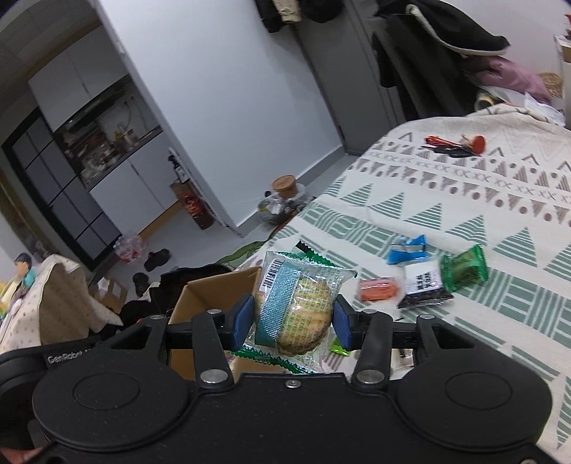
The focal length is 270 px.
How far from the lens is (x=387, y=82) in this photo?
82.1cm

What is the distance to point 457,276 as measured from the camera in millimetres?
280

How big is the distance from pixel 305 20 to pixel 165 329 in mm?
1643

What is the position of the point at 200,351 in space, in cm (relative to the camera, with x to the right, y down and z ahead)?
(-2.6, 3.3, 6.6)

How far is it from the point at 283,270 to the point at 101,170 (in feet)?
8.597

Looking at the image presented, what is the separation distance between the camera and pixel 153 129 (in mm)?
2388

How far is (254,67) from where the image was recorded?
1252 millimetres

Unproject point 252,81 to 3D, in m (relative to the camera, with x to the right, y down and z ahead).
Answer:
(-0.222, -0.832, 1.278)

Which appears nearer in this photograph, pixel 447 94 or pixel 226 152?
pixel 447 94

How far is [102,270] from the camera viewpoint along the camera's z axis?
2311mm

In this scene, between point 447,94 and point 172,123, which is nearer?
point 447,94

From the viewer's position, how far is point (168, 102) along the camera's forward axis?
1.087 metres

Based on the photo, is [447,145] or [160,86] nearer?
[447,145]

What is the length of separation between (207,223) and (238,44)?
1196 mm

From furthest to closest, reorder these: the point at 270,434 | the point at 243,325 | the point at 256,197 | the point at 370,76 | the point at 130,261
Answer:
1. the point at 130,261
2. the point at 256,197
3. the point at 370,76
4. the point at 243,325
5. the point at 270,434

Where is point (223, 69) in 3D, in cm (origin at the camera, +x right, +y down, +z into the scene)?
(-36.3, -85.9, 116.7)

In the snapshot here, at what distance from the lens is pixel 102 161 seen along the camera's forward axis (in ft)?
6.571

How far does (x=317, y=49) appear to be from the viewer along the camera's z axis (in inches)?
50.62

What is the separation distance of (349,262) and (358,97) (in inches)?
50.08

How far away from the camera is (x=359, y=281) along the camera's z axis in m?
0.378

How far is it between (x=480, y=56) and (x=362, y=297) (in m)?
0.769

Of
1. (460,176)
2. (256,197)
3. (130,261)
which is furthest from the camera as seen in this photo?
(130,261)

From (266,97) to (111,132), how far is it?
6.474 feet
